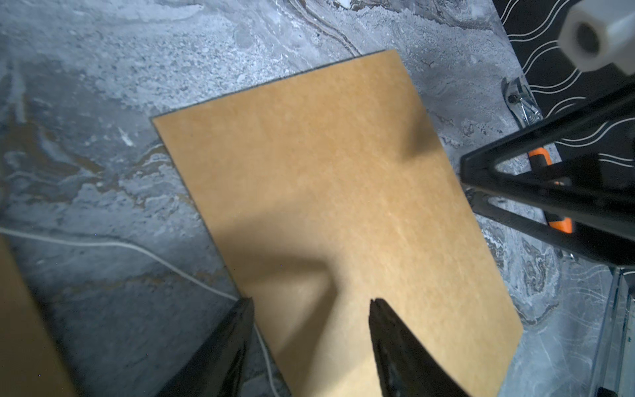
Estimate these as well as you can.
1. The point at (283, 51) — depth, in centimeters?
That's 12.3 centimeters.
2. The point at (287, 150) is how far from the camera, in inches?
It's about 4.3 inches away.
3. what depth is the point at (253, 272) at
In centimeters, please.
The depth is 9.3 centimeters.
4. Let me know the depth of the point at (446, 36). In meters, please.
Around 0.212 meters.
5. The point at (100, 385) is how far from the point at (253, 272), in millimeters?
I'd say 53 millimeters.
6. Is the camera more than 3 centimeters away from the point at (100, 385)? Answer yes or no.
yes
